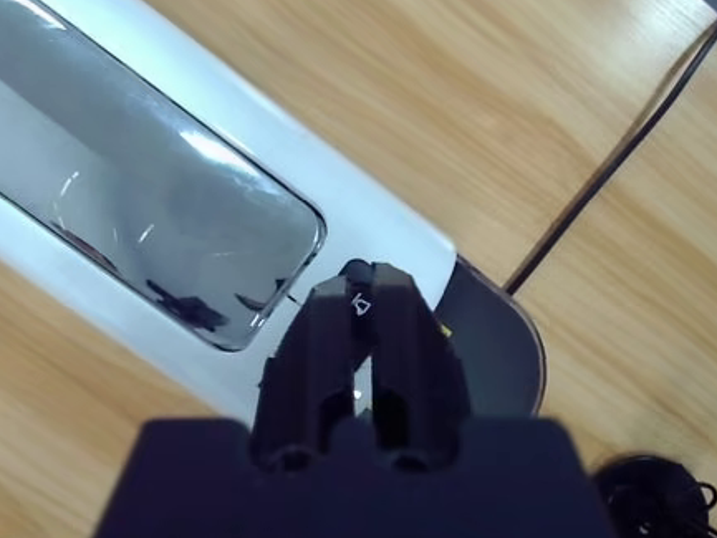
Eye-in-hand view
Please give distance of pixel [115, 355] from the grey lid at [164, 156].
A: 25.6 cm
B: 47.3 cm
C: 13.8 cm
Answer: A
camera to the grey lid at [164, 156] longer than camera to pixel [499, 81]?
A: Yes
B: No
Answer: B
Pixel [577, 381] is how far from the camera?
A: 79.5 cm
B: 356.7 cm
C: 37.5 cm
D: 168.4 cm
Answer: C
Please report the distance between the lens and pixel [704, 262].
A: 38.6 cm
B: 83.1 cm
Answer: A
Say the depth of pixel [300, 85].
A: 66.6 cm
B: 36.3 cm
Answer: B
Estimate, in the real 3D scene, the distance from pixel [499, 81] to pixel [300, 85].
A: 23.1 cm
B: 14.6 cm
Answer: B
I'd like to know the distance between pixel [577, 381] and pixel [704, 262].
A: 8.7 cm
B: 5.5 cm
C: 13.7 cm
D: 3.5 cm
Answer: C
